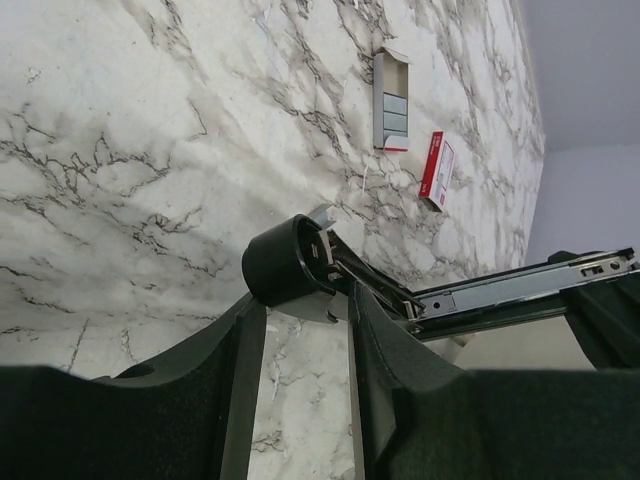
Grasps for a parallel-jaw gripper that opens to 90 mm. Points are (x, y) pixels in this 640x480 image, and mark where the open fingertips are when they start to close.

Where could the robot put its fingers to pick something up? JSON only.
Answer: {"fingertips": [[359, 92], [410, 111]]}

